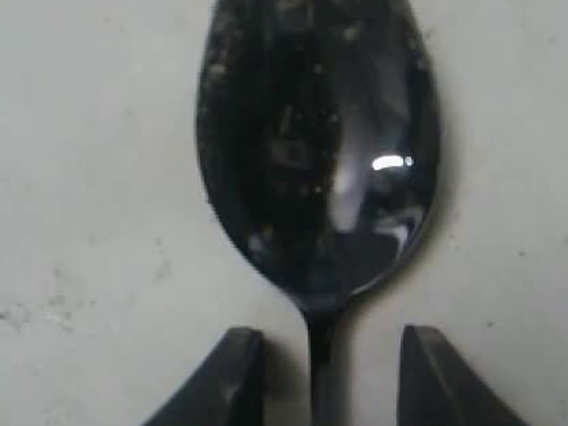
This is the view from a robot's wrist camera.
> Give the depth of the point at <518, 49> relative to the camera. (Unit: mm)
It's about 102 millimeters away.
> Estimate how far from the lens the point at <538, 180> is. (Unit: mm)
Somewhere near 108 millimeters.
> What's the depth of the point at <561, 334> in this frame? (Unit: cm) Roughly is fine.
Somewhere near 12 centimeters.
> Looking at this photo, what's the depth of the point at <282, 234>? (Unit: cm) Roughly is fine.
Close to 11 centimeters.
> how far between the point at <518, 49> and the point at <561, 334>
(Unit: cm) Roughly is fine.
Best guess: 5 centimeters.
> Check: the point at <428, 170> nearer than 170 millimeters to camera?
yes
